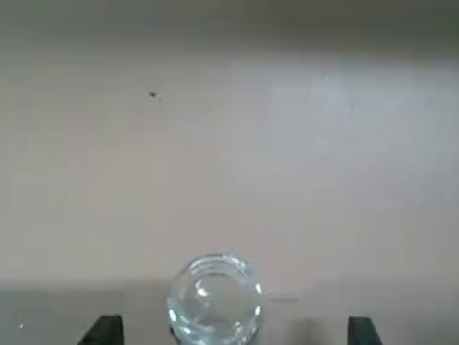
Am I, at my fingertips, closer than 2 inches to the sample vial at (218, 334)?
yes
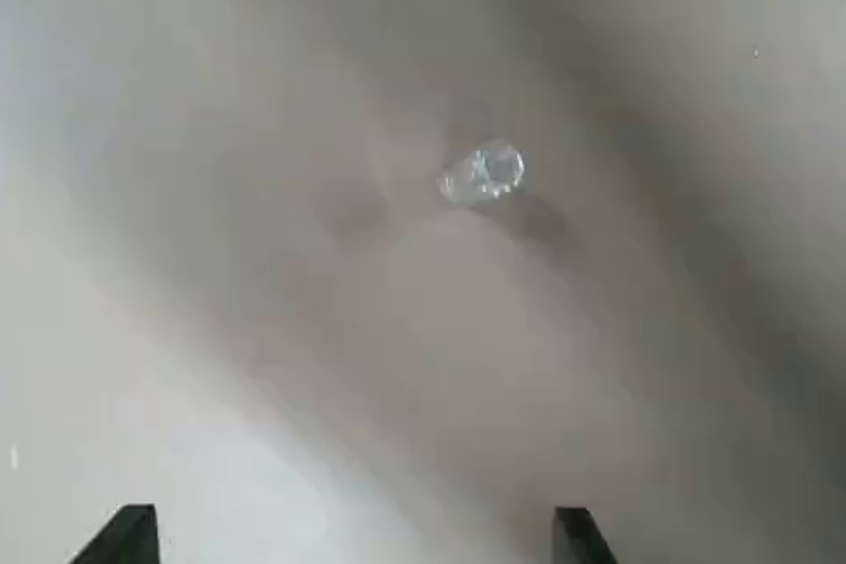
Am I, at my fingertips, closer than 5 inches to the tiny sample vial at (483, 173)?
no
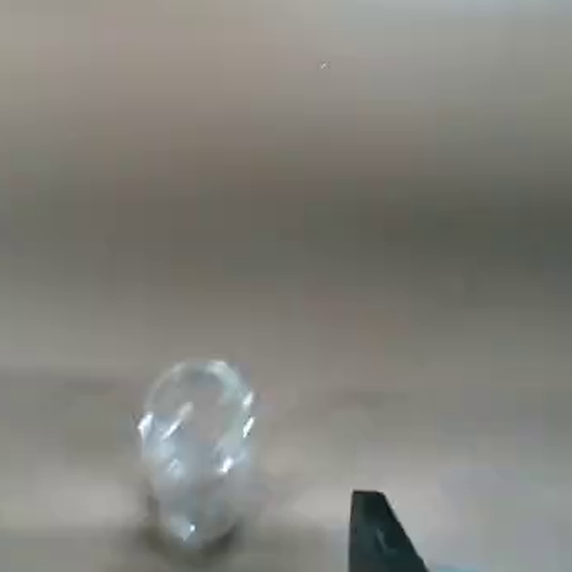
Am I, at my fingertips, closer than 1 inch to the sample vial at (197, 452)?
no
